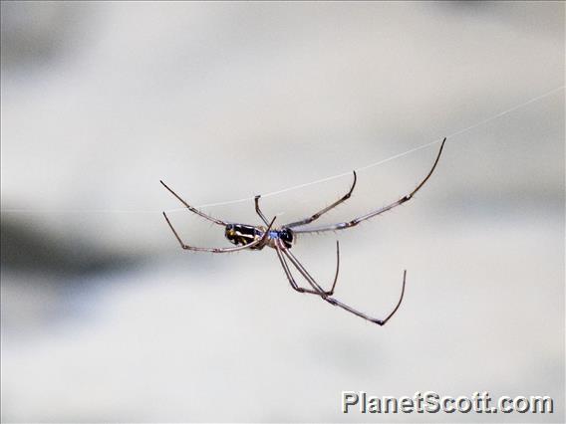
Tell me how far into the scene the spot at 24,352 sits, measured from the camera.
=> Roughly 4.6 inches from the viewpoint.
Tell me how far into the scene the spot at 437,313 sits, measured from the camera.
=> Roughly 4.4 inches from the viewpoint.
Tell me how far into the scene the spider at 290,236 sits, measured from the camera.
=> Roughly 3.6 inches from the viewpoint.
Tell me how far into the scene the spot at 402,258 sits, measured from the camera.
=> Roughly 4.5 inches from the viewpoint.
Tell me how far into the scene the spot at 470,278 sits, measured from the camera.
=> Roughly 4.4 inches from the viewpoint.
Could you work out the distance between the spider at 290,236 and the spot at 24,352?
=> Roughly 1.8 inches in a straight line.
